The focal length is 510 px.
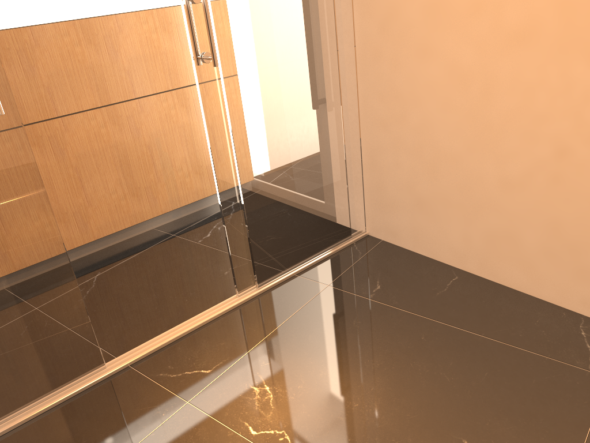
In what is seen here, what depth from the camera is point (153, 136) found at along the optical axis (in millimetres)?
3481

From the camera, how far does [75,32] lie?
3.00m

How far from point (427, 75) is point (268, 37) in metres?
0.80

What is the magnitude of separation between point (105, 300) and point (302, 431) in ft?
4.99

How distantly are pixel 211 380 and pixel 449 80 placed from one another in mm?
1755

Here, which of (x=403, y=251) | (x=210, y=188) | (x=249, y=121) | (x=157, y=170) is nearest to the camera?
(x=249, y=121)

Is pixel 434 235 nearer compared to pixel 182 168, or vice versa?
pixel 434 235

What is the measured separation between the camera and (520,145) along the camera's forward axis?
7.44ft

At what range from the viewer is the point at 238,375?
2.22 metres

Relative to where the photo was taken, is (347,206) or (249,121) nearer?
(249,121)

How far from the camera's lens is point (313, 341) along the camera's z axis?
237cm

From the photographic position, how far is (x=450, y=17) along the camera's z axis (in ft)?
7.56

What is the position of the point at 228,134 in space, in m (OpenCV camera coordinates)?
(-0.32, -0.42, 2.43)

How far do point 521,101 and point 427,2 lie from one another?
0.64m

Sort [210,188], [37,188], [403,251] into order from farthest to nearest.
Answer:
[210,188] > [403,251] > [37,188]

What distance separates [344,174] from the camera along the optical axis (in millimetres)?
2988

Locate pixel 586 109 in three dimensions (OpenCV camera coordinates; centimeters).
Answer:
(115, -44, 201)

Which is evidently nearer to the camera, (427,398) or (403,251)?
(427,398)

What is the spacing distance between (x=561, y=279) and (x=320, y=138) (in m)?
1.38

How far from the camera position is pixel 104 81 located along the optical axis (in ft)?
10.4

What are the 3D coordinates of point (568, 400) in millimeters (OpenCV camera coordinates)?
(1018, 664, 1903)

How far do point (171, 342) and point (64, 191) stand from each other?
53.1 inches

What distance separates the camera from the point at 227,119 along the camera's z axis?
2394 mm
